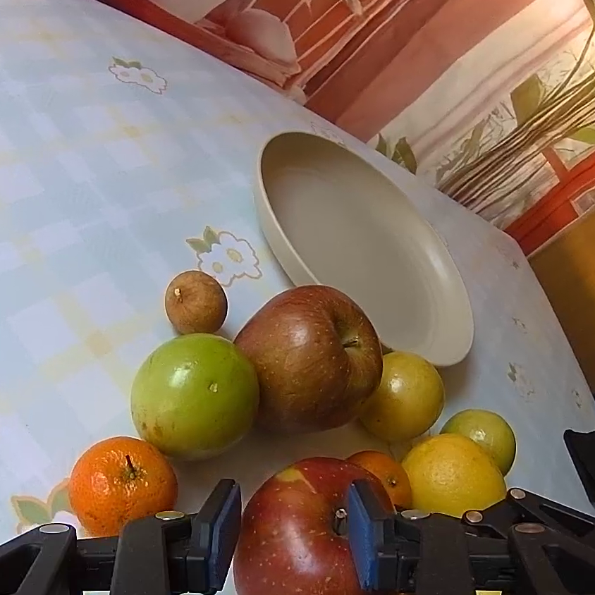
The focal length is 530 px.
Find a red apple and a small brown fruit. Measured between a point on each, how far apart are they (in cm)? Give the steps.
Red apple: pixel (311, 347), depth ≈ 19.6 cm
Small brown fruit: pixel (194, 297), depth ≈ 21.8 cm
Gap in the image plane ≈ 5.3 cm
Depth gap = 21.8 - 19.6 = 2.2 cm
Straight-line distance = √(gap in the image plane² + depth gap²) = √(5.3² + 2.2²) = 5.7 cm
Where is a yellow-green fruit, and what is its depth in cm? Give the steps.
Pixel: (406, 402)
Edges: (389, 441), (423, 359)
Apparent size = √((423 - 389)² + (441 - 359)²) = 89 px
Physical size ≈ 4.5 cm
Distance = focal length × physical size / apparent size = 530 × 4.5 / 89 = 26.8 cm
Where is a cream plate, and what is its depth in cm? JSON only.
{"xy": [335, 223], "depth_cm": 36.2}
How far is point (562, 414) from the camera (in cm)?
49.0
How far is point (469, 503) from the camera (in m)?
0.230
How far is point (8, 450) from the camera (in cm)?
15.8
